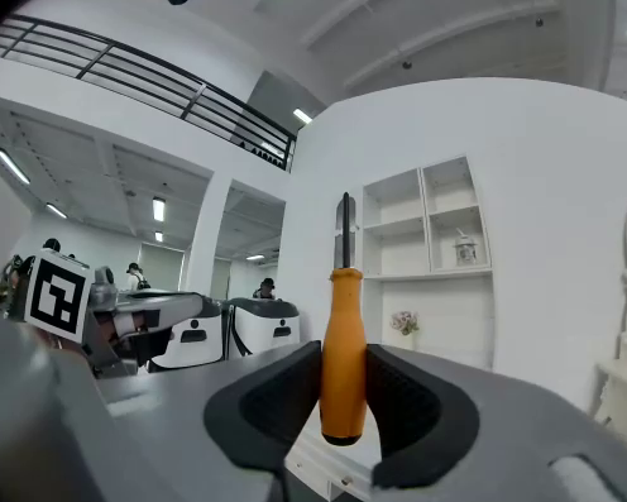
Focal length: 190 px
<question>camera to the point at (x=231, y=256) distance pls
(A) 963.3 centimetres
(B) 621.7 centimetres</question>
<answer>(B)</answer>
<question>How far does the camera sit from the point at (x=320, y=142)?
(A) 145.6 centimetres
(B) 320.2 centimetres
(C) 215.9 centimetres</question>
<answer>(C)</answer>
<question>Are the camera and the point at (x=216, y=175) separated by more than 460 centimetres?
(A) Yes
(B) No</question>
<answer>(B)</answer>
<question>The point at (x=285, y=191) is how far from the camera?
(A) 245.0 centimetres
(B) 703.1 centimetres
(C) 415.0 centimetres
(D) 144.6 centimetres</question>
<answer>(A)</answer>
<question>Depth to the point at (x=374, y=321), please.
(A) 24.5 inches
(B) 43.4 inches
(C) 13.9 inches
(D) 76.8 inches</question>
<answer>(B)</answer>
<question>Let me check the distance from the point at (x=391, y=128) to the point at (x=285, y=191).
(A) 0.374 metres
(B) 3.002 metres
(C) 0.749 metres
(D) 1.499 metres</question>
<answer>(D)</answer>
